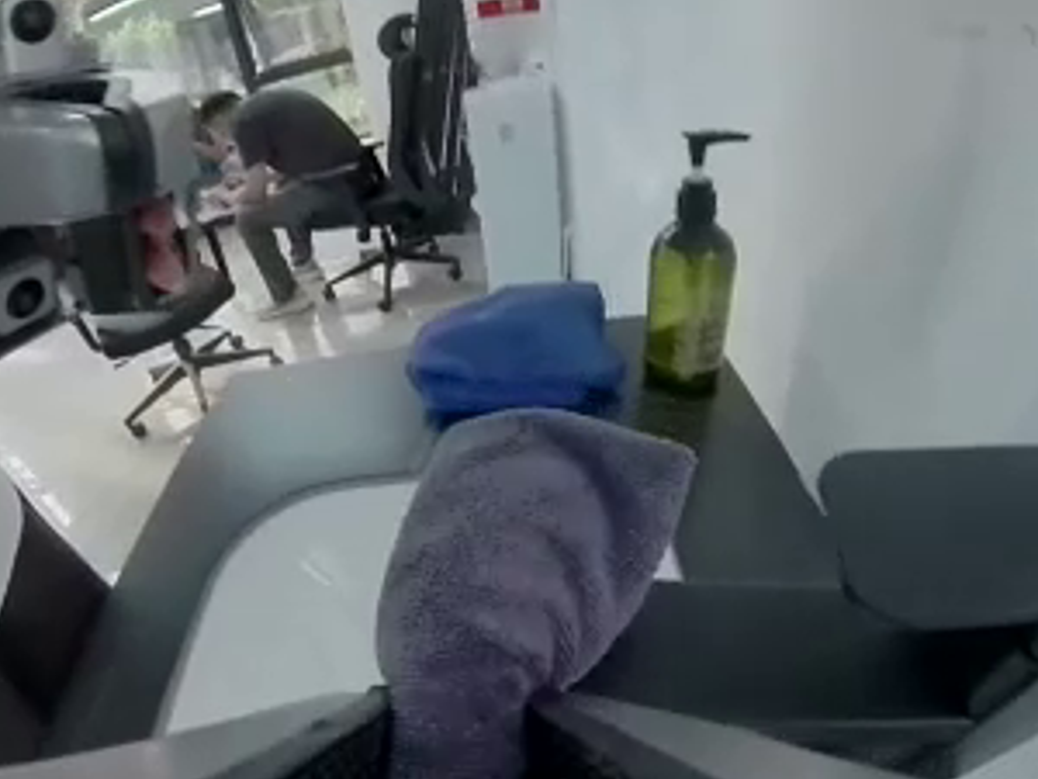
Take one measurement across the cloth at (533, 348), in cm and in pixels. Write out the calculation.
Actual span: about 15.6 cm
Opposite edges: (409, 354), (609, 345)
Apparent span = sqrt((609 - 409)^2 + (354 - 345)^2) = 200 px
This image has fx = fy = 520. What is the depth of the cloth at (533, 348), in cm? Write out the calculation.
Distance = focal length * actual span / apparent span = 520 * 15.6 / 200 = 40.6 cm
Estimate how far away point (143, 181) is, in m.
0.11
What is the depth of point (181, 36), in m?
3.24
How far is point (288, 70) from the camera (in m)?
3.39
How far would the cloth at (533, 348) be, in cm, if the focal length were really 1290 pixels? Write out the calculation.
Distance = focal length * actual span / apparent span = 1290 * 15.6 / 200 = 100.6 cm
